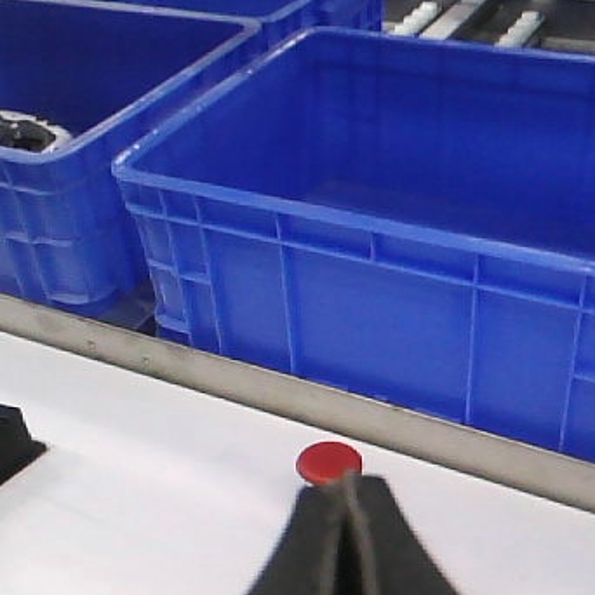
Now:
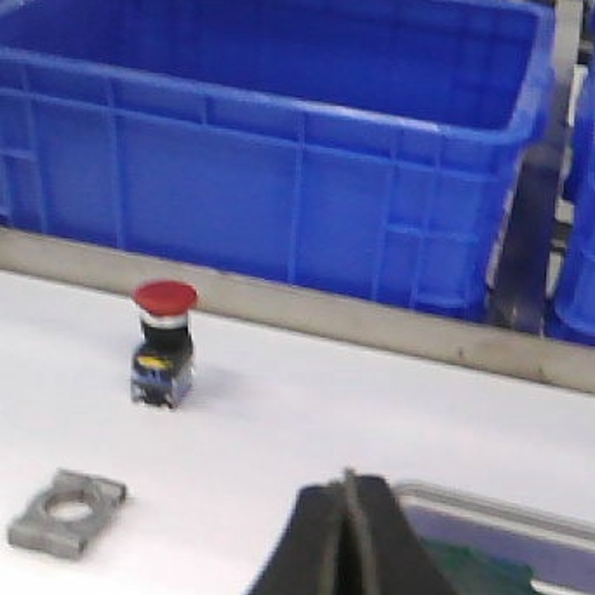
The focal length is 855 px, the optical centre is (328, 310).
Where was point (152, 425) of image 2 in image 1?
out of view
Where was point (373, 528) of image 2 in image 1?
on the gripper
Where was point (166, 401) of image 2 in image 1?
hidden
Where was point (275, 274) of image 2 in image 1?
[451, 406]
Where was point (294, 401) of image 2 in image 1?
[468, 568]
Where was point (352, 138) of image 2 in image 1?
[534, 283]
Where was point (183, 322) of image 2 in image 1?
hidden
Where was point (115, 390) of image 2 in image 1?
hidden
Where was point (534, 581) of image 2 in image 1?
out of view
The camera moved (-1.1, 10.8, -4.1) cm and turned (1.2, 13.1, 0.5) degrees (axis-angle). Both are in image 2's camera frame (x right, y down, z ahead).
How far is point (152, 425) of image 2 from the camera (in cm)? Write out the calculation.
Match in image 1: out of view, so can't triangulate
Depth by eye: about 52.4 cm
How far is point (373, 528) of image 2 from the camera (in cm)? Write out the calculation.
Match in image 1: it moves with the camera, so can't triangulate
Depth by eye: about 9.7 cm
